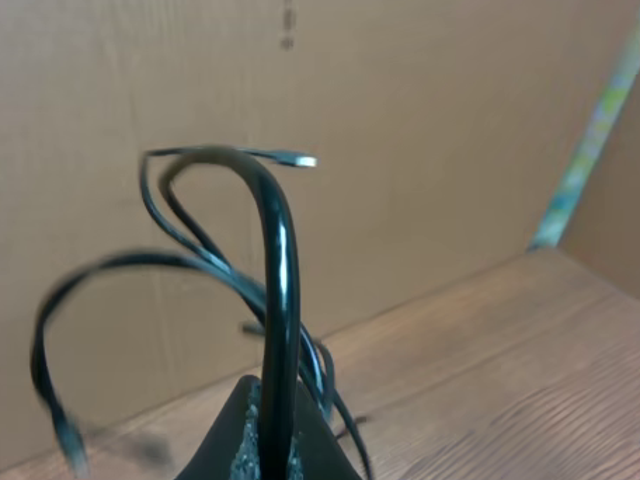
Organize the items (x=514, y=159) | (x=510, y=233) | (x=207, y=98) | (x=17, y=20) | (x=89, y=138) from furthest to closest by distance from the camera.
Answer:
(x=510, y=233) > (x=514, y=159) > (x=207, y=98) > (x=89, y=138) > (x=17, y=20)

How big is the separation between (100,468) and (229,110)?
20.68 inches

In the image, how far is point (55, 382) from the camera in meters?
0.573

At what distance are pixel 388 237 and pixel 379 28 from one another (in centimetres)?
34.0

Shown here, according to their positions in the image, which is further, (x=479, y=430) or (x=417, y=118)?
(x=479, y=430)

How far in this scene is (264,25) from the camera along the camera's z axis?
47.3 centimetres

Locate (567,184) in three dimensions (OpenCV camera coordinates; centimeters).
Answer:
(51.3, -11.6, 99.6)

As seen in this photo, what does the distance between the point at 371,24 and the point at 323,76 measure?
81 millimetres

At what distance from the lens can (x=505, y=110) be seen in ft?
2.477

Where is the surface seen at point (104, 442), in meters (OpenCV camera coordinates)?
(-0.319, 0.300, 0.646)

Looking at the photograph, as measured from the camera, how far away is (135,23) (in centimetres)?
40.6

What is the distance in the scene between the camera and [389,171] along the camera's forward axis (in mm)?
692

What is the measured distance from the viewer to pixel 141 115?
45.3 centimetres

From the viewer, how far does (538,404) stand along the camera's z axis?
2.481 feet

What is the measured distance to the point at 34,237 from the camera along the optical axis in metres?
0.460

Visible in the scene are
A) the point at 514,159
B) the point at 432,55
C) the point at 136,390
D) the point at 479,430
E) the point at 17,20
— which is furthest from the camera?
the point at 514,159

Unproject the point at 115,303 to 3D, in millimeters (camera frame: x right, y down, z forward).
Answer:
(-260, 81, 560)

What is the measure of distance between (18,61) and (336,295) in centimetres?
56.4

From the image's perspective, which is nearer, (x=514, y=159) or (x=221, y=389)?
(x=221, y=389)

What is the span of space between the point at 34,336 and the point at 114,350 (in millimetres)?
108

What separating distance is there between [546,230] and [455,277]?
266mm

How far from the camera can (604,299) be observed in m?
0.960

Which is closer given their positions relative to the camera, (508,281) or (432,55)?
(432,55)
